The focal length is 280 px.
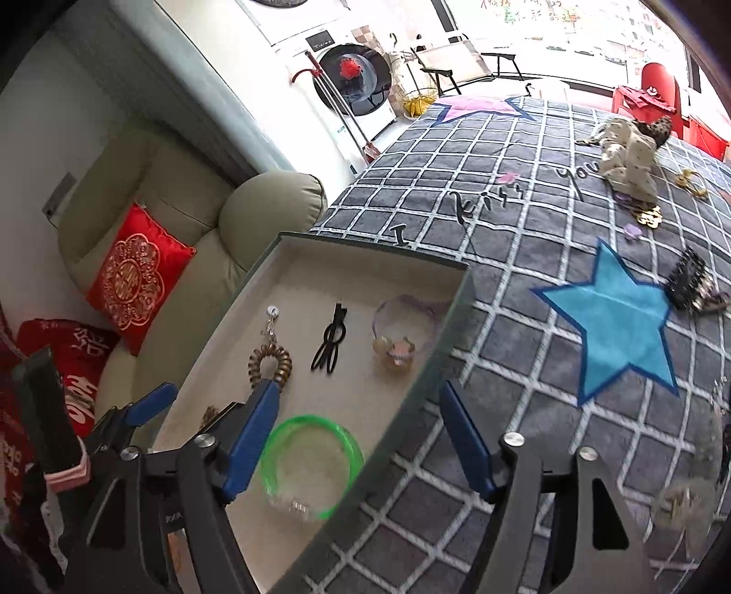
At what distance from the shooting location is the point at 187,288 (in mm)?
620

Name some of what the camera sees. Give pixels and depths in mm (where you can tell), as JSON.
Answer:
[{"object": "brown coil hair tie", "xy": [271, 363]}, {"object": "grey checked rug", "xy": [548, 220], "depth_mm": 190}, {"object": "beige-lined tray", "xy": [361, 256], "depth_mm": 229}, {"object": "pale bead", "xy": [382, 345], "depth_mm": 187}, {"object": "blue star", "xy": [612, 320]}, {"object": "silver charm", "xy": [271, 319], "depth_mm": 264}]

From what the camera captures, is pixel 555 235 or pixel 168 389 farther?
pixel 168 389

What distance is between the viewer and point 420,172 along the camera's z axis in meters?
0.296

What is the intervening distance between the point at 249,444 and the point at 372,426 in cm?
10.8

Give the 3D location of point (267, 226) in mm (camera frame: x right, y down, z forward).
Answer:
(-180, -171, 525)

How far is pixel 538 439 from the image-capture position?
12.6 centimetres

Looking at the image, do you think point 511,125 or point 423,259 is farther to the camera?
point 511,125

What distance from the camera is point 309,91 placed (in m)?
0.885

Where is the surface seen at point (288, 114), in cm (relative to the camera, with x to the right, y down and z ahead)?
(-26.3, -74.8, 84.4)

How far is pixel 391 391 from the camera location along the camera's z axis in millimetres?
181

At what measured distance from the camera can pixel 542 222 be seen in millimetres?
192

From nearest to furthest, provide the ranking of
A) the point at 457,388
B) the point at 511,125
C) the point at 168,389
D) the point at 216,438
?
1. the point at 216,438
2. the point at 457,388
3. the point at 168,389
4. the point at 511,125

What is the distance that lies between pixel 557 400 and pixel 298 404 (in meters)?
0.183

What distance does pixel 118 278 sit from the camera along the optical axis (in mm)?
680

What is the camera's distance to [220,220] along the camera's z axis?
772 millimetres

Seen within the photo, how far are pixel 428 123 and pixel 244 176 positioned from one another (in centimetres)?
74.8

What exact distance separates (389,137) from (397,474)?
1.854m
